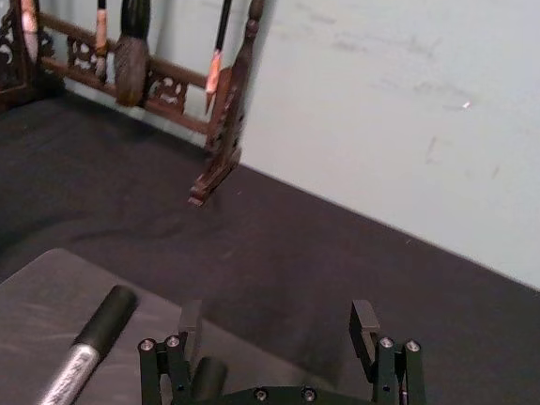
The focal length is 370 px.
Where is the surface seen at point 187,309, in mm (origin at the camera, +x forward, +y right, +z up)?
(153, -34, -44)

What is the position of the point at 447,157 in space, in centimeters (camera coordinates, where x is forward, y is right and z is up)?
(35.7, 17.0, 4.3)

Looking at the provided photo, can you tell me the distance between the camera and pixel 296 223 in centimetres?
37.5

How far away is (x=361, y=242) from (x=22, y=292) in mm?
290

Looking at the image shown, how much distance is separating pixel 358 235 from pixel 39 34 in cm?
39.2

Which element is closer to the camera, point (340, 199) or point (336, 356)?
point (336, 356)

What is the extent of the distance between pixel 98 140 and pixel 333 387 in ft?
1.115

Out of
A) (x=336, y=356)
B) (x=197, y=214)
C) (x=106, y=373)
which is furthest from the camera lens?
(x=197, y=214)

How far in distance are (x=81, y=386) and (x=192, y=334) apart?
10.0cm

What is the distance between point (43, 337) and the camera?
8.69 inches

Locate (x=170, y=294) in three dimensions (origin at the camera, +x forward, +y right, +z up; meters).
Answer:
(0.270, -0.073, -0.067)

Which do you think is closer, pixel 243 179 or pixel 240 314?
pixel 240 314

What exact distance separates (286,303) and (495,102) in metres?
0.247

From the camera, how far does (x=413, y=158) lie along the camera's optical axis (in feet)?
1.209

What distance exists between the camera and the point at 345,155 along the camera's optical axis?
392 millimetres

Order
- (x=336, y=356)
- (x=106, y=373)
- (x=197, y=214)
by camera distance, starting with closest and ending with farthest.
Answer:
(x=106, y=373) < (x=336, y=356) < (x=197, y=214)

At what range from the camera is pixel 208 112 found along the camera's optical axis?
408 mm

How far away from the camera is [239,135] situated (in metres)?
0.419

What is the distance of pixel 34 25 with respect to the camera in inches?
14.19

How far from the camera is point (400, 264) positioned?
1.190ft

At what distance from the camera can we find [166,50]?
403mm

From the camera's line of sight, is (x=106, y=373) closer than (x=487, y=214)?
Yes

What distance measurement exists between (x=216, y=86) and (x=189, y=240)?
141 mm
